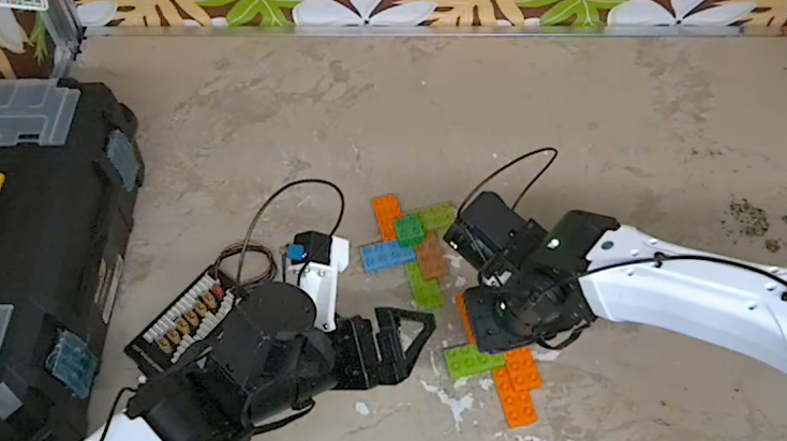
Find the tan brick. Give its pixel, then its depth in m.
(432, 268), 0.955 m
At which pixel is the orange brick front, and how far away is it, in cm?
(387, 209), 101.1 cm
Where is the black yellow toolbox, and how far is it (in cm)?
(4, 260), 79.3 cm
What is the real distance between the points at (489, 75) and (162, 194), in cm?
50.2
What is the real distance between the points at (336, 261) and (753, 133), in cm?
69.0
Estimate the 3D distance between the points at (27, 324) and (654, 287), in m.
0.58
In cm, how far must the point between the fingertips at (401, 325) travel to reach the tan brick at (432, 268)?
16.3
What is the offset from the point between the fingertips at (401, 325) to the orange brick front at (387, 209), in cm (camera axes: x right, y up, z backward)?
-1.9, 9.2, -21.3
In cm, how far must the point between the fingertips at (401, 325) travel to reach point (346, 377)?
10.2
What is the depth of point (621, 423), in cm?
86.3
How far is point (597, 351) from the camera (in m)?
0.92
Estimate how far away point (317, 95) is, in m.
1.16
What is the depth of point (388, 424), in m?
0.86
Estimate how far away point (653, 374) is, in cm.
90.4
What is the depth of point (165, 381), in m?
0.63
